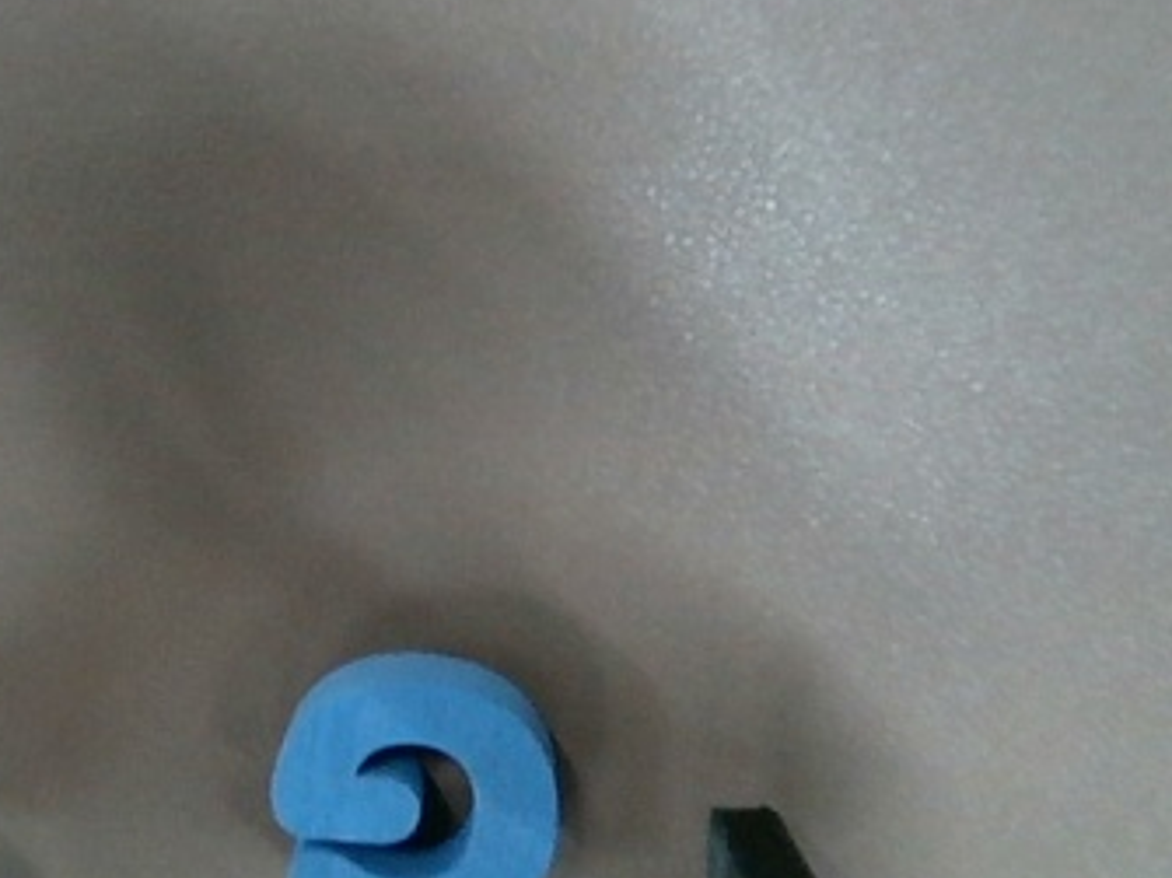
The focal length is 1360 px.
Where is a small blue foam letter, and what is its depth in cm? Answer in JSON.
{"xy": [369, 729], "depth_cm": 14.4}
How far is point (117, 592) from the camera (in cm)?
15.0
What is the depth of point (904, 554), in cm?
14.7
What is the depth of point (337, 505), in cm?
14.8
